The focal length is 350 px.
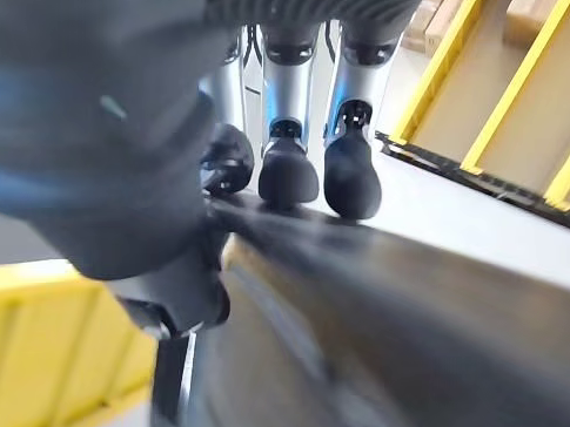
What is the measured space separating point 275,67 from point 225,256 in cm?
8.2

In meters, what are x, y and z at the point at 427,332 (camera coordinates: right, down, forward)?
(0.026, 0.022, 0.068)

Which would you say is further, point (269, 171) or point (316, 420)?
point (269, 171)

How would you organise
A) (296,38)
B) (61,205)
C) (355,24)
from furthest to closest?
(296,38) → (355,24) → (61,205)

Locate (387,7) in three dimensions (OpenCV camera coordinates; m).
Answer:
(0.022, -0.044, 0.076)

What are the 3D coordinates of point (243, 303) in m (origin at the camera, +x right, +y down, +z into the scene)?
(-0.011, 0.024, 0.094)

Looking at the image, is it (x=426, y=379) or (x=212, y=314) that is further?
(x=212, y=314)

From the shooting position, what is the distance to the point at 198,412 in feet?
0.284

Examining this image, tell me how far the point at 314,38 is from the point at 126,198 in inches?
4.00

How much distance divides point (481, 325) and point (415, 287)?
0.043 feet

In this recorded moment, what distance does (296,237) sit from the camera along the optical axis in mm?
92

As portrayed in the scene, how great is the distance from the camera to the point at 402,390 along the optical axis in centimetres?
6.8

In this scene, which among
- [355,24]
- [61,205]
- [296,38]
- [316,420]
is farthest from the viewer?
[296,38]

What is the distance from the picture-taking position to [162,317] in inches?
3.26

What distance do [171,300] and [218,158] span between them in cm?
4.6

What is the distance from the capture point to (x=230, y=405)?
0.295 feet

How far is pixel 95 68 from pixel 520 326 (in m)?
0.080

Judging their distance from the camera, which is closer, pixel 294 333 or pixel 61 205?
pixel 61 205

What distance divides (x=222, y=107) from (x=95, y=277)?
80mm

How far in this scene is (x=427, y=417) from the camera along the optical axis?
2.53 inches

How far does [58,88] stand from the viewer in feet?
0.139

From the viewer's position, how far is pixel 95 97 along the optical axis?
0.045 meters

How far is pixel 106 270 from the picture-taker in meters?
0.069
